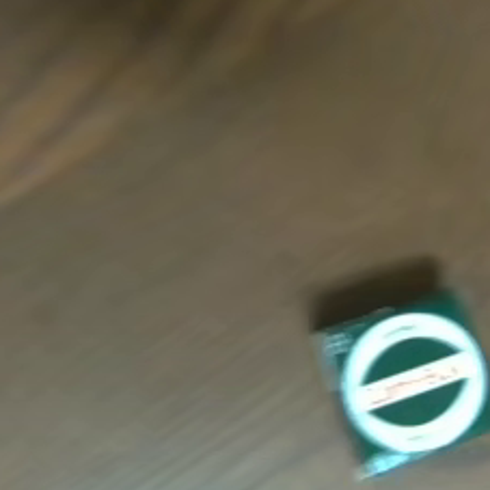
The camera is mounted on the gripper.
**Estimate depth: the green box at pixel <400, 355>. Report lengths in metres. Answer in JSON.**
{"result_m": 0.284}

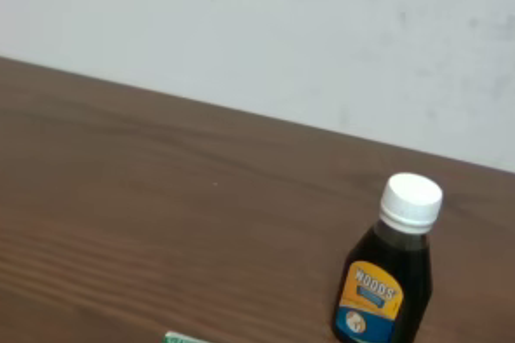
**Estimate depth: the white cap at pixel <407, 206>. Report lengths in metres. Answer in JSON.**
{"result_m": 0.290}

